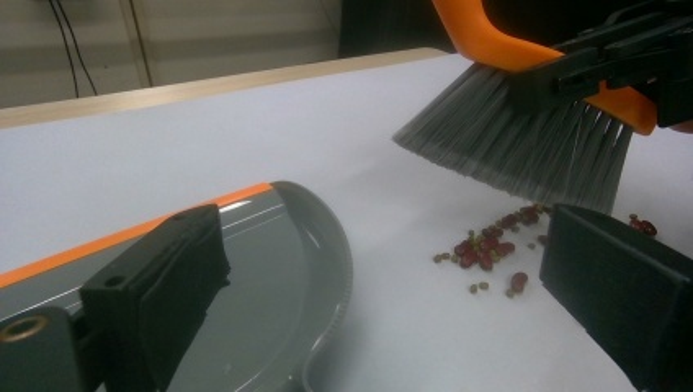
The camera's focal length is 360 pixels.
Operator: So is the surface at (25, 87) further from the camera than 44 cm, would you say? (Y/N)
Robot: Y
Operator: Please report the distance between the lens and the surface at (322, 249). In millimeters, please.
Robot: 217 mm
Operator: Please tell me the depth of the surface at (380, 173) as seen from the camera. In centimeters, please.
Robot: 30.0 cm
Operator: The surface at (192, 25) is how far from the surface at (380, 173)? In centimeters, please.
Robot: 135.3 cm
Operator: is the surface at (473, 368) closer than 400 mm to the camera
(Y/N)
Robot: Y
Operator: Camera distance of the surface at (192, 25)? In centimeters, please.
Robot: 133.0 cm
